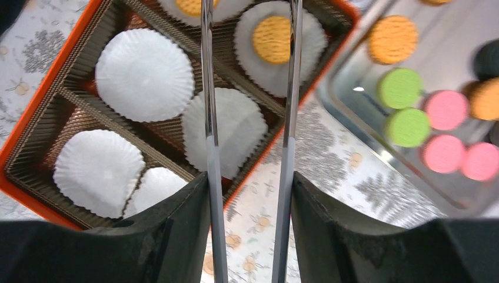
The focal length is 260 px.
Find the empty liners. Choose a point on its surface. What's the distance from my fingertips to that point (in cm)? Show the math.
Where the fingertips would meet: at (250, 175), depth ≈ 14.9 cm
Empty liners: at (145, 74), depth ≈ 27.0 cm
Forward = object depth − fingertip depth = 27.0 − 14.9 = 12.1 cm
Right of the fingertips ≈ -11.2 cm
Down from the fingertips ≈ -9.2 cm
Distance = √(forward² + right² + down²) = √(12.1² + (-11.2)² + (-9.2)²) = 18.9 cm
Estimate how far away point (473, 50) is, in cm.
28.2
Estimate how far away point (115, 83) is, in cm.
26.7
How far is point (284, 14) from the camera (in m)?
0.258
